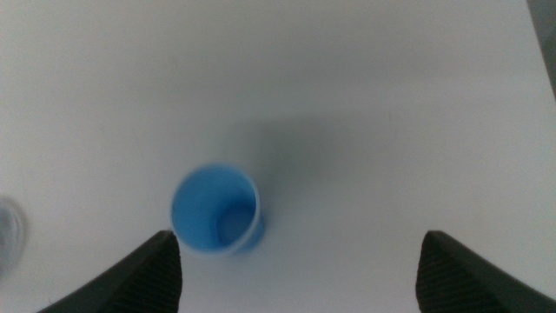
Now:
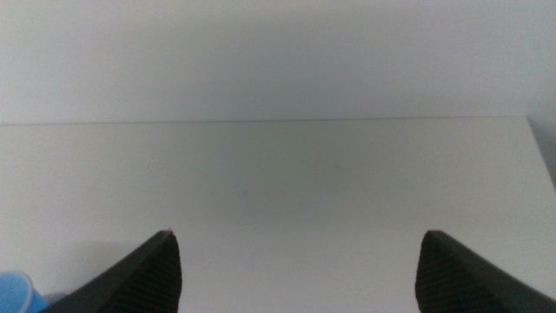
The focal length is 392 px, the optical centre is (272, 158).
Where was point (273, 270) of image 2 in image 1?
[218, 142]
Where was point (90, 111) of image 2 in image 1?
out of view
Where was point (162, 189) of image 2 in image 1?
[84, 66]
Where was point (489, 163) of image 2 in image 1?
out of view
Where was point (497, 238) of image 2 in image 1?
[463, 73]
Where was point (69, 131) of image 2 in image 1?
out of view
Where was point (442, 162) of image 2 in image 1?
out of view
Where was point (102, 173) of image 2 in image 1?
[15, 57]
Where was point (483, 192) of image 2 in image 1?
[451, 20]
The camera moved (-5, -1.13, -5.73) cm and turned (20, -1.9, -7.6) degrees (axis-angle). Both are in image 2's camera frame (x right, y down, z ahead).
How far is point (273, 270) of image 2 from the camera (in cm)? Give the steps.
Match in image 1: (218, 142)
Lens distortion: small
Without the rotation = (218, 142) rotated by (-20, 1.9, 7.6) degrees = (222, 276)
Disparity in x = 222 - 273 = -51 px
Pixels from centre = 222 - 272 = -50 px
Depth = (focal length · move right - pixels from centre · move ahead) / disparity = (392 · (-5) - (-50) · (-5.73)) / (-51) = (-1960 - 286.5) / (-51) = -2246.5 / (-51) = 44.0 cm
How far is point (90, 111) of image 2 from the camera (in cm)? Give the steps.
Match in image 1: out of view, so can't triangulate
Estimated depth ≈ 64.6 cm
